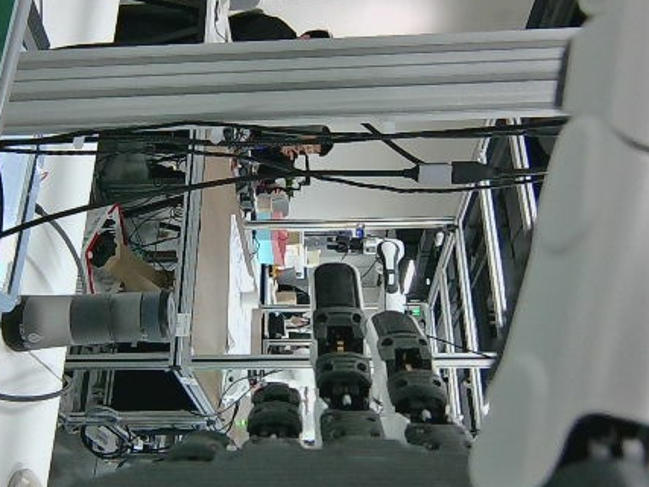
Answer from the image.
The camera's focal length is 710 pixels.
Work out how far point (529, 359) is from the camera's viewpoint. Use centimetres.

9.0 cm

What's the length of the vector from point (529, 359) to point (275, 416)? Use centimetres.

13.3 cm

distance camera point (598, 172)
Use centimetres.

8.5 cm

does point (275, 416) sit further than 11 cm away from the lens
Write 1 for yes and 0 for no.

1

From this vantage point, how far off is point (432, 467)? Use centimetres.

11.0 cm

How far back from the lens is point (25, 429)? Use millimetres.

986 mm

